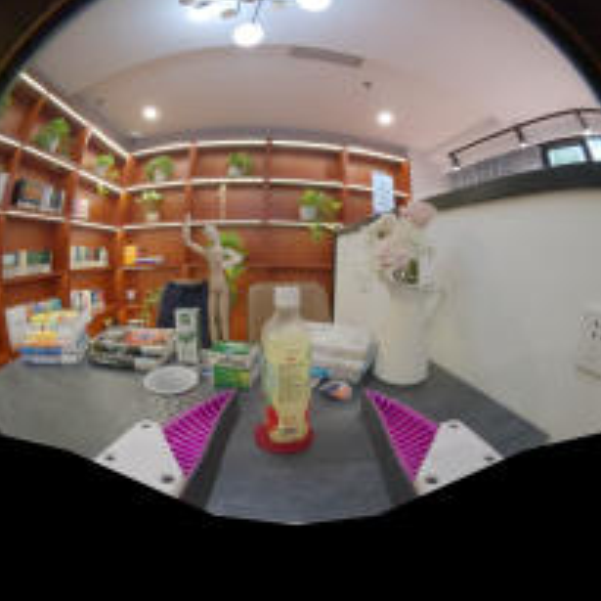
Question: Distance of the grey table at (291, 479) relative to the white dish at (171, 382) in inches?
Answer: They're about 8.6 in apart.

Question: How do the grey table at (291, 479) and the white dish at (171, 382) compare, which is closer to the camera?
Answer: The grey table is the nearer one.

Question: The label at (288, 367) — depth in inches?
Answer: Roughly 11.0 in from the viewpoint.

